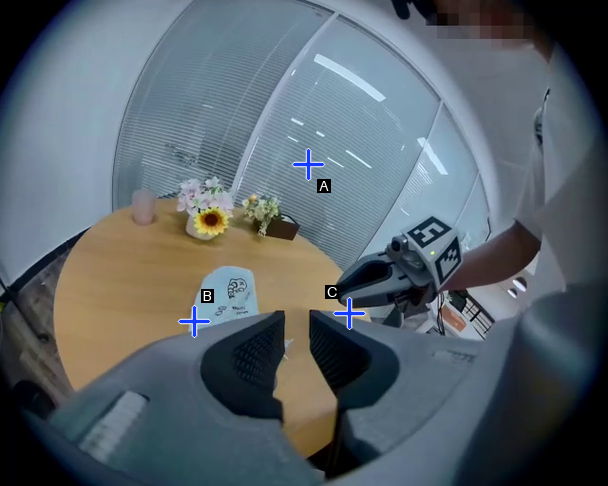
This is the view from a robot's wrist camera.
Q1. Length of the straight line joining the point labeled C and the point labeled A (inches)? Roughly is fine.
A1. 33 inches

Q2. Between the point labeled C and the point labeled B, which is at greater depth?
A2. The point labeled C

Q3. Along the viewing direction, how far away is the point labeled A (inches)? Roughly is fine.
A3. 33 inches

